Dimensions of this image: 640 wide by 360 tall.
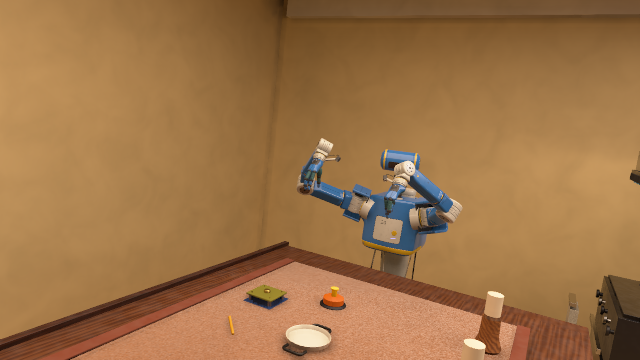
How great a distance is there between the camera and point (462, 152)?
13.838 ft

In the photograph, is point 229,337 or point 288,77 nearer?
point 229,337

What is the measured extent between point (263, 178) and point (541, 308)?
10.342 ft

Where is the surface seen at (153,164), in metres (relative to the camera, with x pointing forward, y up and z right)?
(3.779, 0.131, -1.410)

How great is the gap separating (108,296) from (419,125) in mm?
3166

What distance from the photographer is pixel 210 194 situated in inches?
176.20

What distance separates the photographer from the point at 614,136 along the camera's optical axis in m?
3.643

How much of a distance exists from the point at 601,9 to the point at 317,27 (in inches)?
103.55

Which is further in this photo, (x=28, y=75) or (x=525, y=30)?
(x=525, y=30)

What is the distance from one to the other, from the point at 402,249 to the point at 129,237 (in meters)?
2.373

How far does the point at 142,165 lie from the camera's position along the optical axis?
3681 mm

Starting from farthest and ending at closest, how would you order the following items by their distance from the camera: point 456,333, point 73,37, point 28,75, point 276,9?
point 276,9
point 73,37
point 28,75
point 456,333

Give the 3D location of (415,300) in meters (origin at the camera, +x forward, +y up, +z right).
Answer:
(1.990, -0.537, 0.426)

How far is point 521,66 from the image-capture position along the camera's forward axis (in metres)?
3.931

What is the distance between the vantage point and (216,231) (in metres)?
4.652

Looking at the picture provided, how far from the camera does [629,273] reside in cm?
365.7

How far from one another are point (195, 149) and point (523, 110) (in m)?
2.997

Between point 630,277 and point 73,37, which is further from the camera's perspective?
point 630,277

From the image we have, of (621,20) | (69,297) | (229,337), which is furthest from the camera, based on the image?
(621,20)

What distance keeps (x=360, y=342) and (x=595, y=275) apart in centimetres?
312.7

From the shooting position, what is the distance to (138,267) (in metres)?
3.820

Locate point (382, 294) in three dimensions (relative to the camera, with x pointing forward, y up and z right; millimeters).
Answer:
(2016, -517, 282)

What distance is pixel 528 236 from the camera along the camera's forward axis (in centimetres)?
399.7
